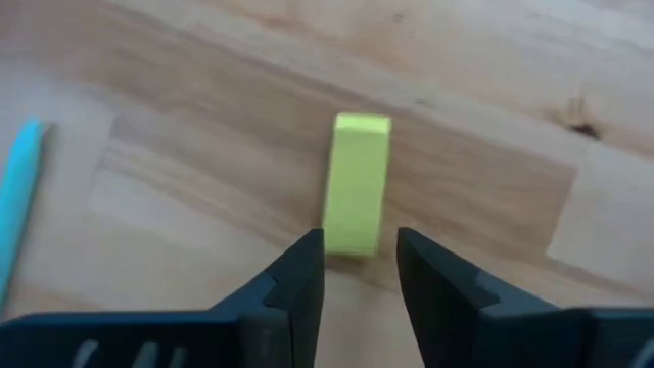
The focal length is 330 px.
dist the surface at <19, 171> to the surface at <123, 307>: 3 in
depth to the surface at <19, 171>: 5 in
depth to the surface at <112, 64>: 5 in
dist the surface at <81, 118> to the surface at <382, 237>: 5 in
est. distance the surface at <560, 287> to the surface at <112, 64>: 8 in
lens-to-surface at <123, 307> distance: 5 in
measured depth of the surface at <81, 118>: 5 in
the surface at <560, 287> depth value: 5 in
